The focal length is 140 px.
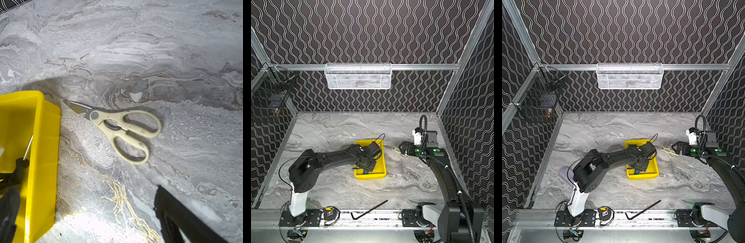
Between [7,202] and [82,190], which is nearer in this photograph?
[7,202]

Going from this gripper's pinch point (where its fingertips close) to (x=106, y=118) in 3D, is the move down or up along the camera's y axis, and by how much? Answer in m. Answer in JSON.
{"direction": "up", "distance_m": 0.054}

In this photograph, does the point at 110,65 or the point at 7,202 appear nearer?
the point at 7,202

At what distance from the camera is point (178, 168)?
0.231 m

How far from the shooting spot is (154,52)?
266mm

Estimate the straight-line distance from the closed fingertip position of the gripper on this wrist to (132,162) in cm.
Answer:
14.7

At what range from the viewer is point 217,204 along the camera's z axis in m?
0.218

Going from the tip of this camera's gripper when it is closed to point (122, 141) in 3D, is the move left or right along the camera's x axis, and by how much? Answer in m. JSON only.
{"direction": "right", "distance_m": 0.023}

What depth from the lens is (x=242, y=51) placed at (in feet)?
0.802

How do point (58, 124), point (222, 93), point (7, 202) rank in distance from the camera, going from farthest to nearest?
point (58, 124)
point (222, 93)
point (7, 202)

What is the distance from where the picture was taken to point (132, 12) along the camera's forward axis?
0.943ft

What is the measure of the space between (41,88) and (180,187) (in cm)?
33.3

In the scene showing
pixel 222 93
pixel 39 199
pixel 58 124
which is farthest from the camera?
pixel 58 124

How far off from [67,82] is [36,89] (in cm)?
9.2

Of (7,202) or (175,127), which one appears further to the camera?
(175,127)

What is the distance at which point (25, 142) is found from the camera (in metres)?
0.280

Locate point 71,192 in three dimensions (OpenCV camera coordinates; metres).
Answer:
(-0.096, 0.128, 0.248)

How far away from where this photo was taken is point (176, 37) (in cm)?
26.4

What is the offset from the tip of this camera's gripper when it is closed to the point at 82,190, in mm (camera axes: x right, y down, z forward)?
(-51, 73, 154)

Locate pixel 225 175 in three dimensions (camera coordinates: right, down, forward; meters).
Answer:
(0.134, 0.067, 0.222)

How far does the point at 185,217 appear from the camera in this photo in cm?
7.9

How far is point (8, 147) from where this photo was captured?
28.5 centimetres

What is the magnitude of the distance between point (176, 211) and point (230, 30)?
0.276m

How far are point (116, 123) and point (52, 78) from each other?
0.192m

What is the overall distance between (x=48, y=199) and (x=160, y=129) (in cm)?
22.2

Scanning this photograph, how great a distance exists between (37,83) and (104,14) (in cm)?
21.9

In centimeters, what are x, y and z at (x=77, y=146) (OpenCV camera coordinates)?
(-8.8, 4.7, 26.1)
